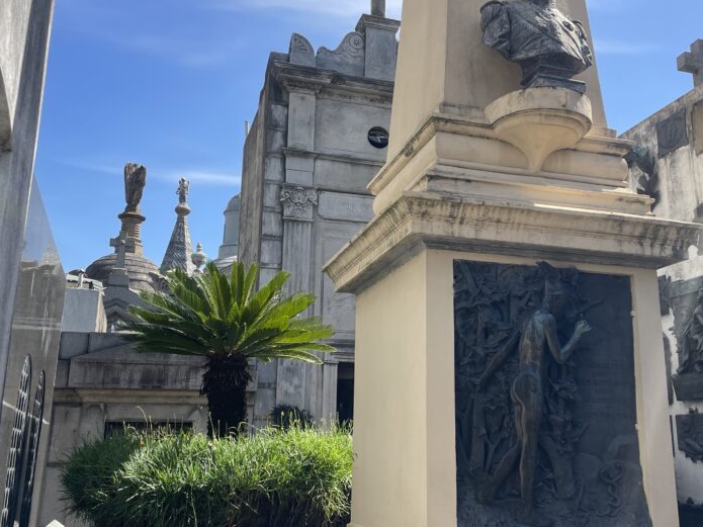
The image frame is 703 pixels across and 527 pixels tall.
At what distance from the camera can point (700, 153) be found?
33.4 ft

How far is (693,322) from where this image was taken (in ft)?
32.2

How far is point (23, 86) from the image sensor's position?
512 cm

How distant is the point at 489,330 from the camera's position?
4764 mm

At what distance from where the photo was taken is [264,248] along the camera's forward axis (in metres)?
15.4

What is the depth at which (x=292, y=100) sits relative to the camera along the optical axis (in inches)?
641

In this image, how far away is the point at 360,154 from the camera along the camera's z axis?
1629 cm

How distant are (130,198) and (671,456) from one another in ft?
90.2

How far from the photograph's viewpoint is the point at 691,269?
32.9ft

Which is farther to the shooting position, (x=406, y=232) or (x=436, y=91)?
(x=436, y=91)

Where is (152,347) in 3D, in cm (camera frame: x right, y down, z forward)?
(-258, 109, 1037)

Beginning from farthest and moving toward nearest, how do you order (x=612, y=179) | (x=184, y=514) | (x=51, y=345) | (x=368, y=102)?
(x=368, y=102) → (x=51, y=345) → (x=184, y=514) → (x=612, y=179)

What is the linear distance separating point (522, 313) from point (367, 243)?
124cm

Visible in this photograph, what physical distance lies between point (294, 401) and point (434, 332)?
1019cm

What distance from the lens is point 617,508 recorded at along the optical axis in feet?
15.3

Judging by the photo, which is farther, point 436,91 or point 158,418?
point 158,418

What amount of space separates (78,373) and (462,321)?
9205mm

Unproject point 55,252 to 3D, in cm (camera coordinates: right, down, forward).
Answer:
(-332, -13, 904)

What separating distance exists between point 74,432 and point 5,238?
8.56 metres

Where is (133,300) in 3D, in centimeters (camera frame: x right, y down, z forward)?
(-653, 112, 2394)

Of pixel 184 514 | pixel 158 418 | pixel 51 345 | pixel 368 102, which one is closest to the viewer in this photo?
pixel 184 514

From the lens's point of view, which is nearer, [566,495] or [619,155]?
[566,495]

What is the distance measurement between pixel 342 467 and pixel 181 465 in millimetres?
1610
